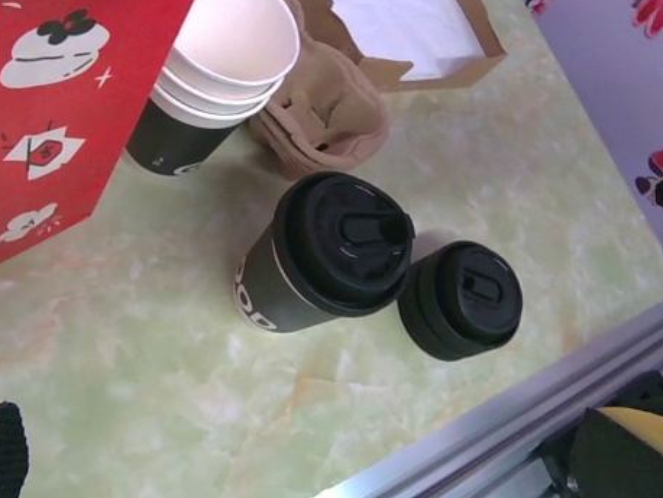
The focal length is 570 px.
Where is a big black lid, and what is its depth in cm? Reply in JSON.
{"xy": [343, 236], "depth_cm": 31.8}
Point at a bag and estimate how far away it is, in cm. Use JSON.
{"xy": [9, 7], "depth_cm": 15.7}
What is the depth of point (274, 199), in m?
0.458
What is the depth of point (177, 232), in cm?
40.8
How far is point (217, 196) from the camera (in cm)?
43.6
